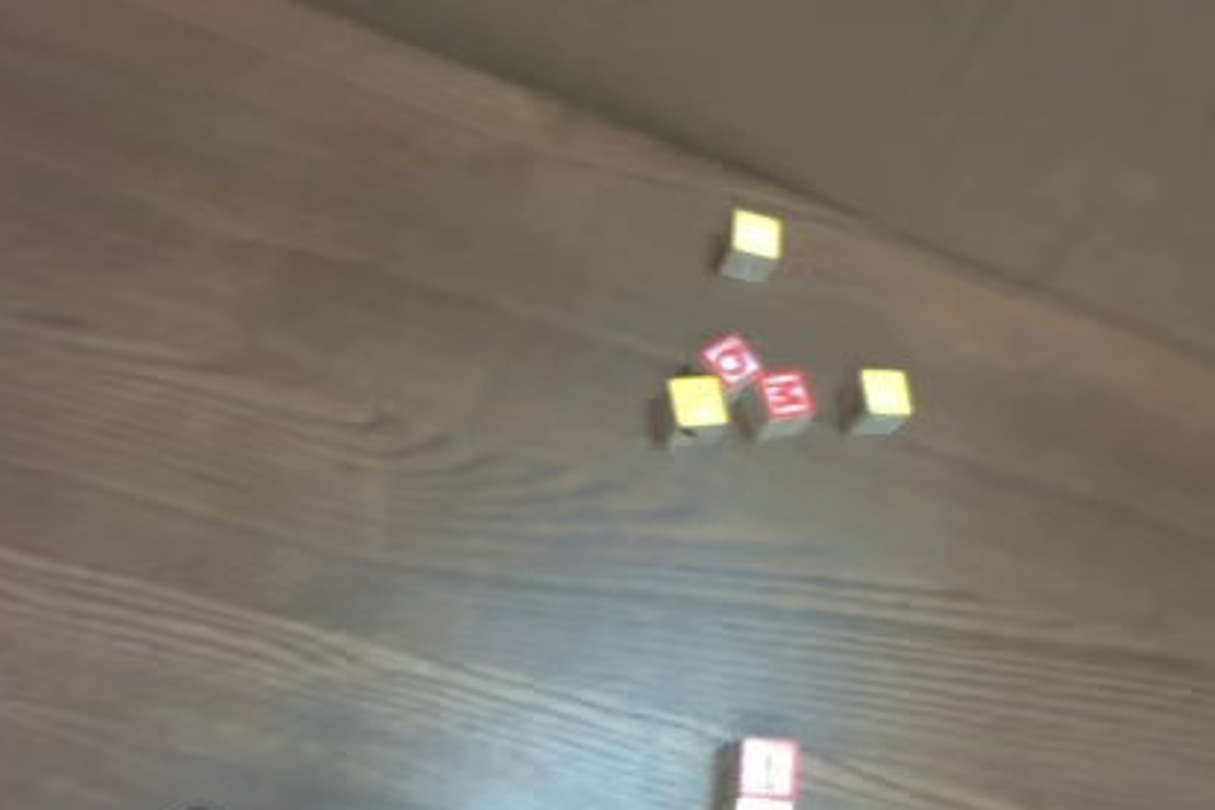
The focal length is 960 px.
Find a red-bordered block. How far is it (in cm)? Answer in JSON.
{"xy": [764, 761], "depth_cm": 48.6}
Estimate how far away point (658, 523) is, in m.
0.545
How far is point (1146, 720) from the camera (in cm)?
60.5
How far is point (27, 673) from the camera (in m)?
0.423
